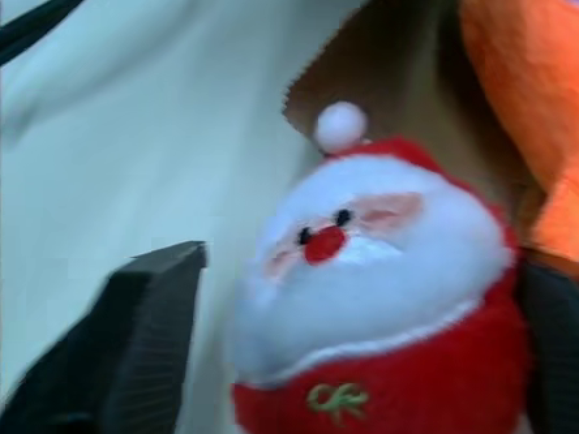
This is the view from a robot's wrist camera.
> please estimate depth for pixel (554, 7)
approximately 8.9 centimeters
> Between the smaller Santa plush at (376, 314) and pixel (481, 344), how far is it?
approximately 1.7 centimeters
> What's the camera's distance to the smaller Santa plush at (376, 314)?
approximately 8.2 centimeters
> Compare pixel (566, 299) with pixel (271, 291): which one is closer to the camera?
pixel (566, 299)
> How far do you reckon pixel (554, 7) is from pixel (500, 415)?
approximately 7.0 centimeters
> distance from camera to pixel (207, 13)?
approximately 21.1 centimeters
